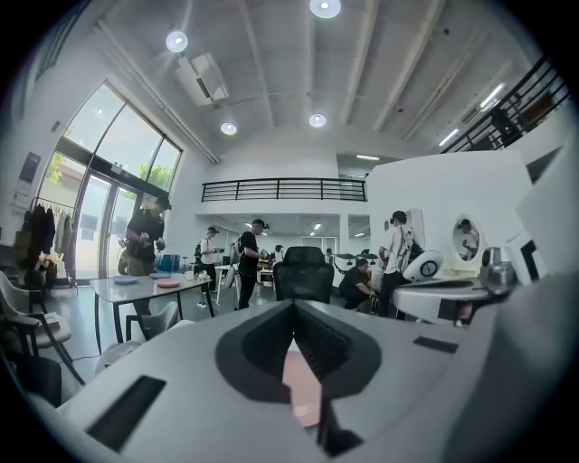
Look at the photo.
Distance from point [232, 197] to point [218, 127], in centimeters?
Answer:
308.4 centimeters
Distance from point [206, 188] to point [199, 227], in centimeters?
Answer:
157.4 centimeters
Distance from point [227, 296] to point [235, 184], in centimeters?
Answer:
382.3 centimeters
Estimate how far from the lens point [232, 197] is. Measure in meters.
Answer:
4.623 meters
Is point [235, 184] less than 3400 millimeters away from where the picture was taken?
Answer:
no
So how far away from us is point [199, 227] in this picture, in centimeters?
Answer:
472.2 centimeters
